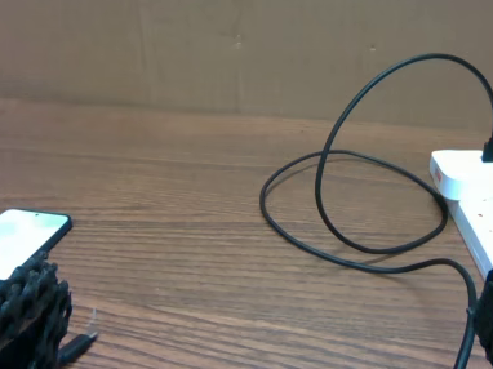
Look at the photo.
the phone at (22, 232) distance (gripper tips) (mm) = 375
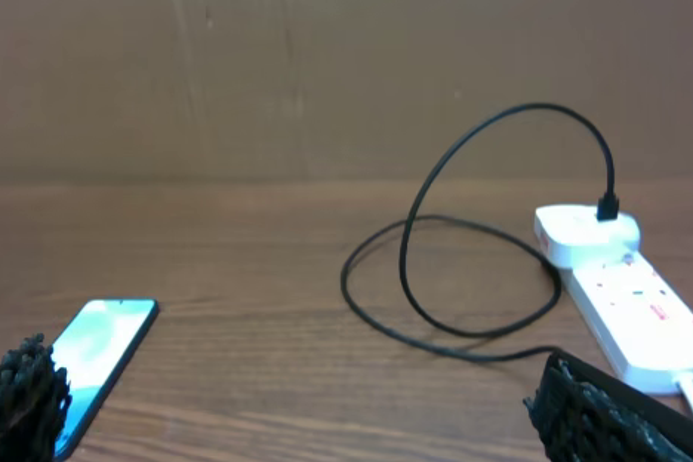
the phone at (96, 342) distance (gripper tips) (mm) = 368
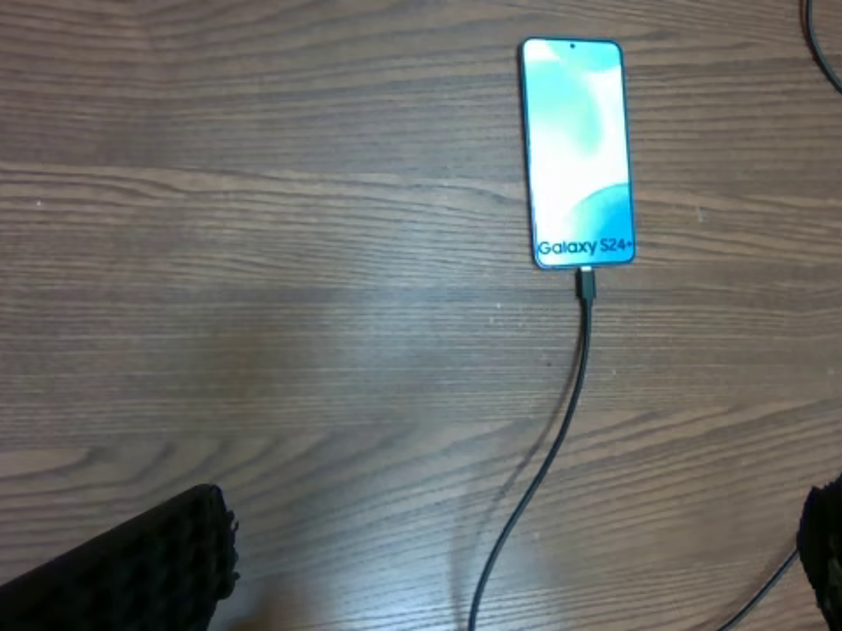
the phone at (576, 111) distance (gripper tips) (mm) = 351
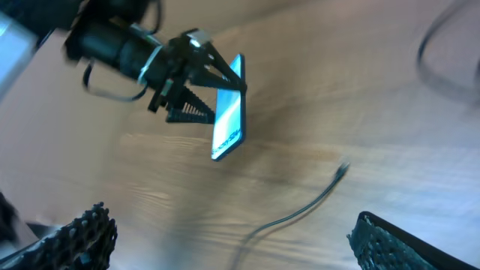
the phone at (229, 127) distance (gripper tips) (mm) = 224
